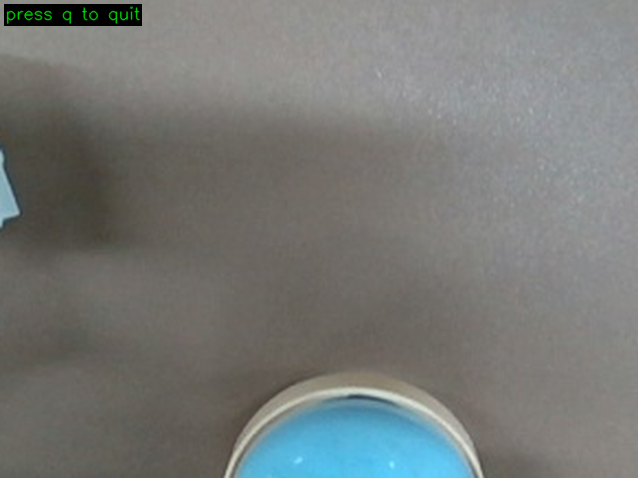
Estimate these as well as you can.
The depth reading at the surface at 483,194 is 8 inches.
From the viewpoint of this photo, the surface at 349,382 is 8 inches away.
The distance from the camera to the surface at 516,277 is 8 inches.
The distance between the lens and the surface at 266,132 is 8 inches.
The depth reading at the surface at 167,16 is 8 inches.
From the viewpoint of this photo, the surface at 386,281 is 8 inches away.
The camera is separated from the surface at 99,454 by 8 inches.
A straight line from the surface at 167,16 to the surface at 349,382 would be 4 inches long.
